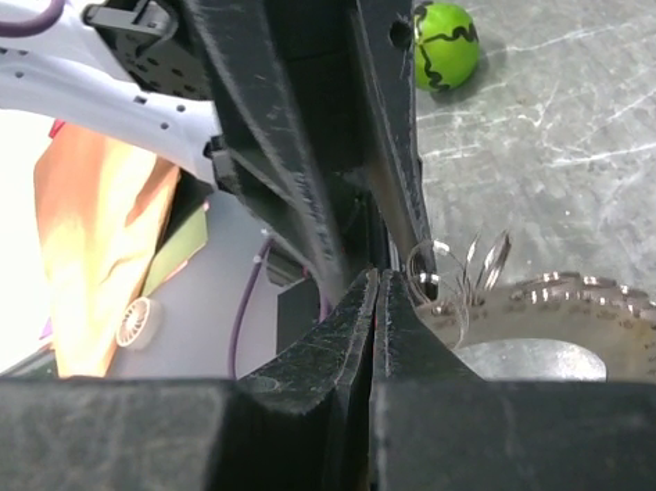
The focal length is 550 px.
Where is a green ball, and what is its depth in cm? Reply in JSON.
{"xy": [448, 49], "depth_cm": 47.8}
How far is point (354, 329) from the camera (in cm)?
10.0
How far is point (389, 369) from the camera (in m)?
0.081
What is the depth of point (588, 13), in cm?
47.4
